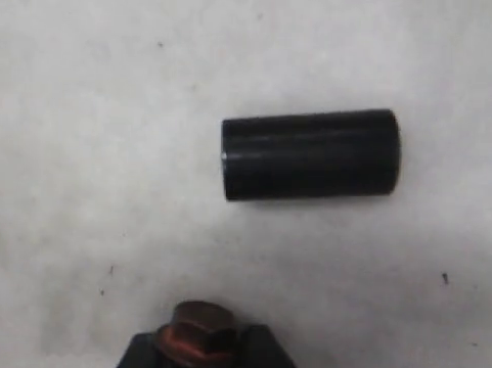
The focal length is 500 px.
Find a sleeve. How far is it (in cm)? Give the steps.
Position in the image: (311, 153)
Opposite edges: (221, 158), (400, 151)
Size in pixels = √((400 − 221)² + (158 − 151)²) = 179 px
True size ≈ 3.5 cm
Distance = focal length × true size ÷ size in pixels = 500 × 3.5 ÷ 179 = 9.8 cm
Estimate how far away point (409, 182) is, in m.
0.113
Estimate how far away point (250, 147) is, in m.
0.101
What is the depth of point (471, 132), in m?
0.110
